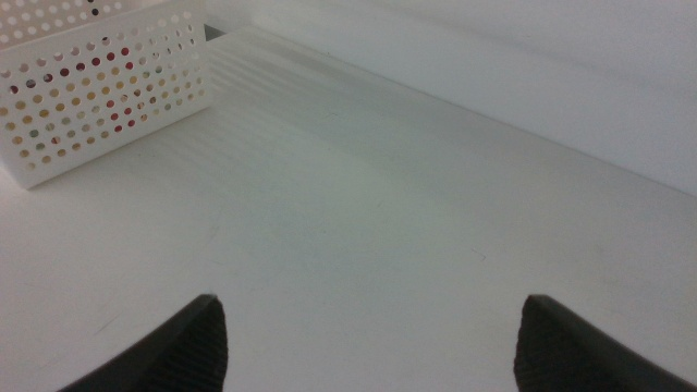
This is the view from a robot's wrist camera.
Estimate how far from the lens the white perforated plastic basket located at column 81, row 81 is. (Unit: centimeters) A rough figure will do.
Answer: 49 cm
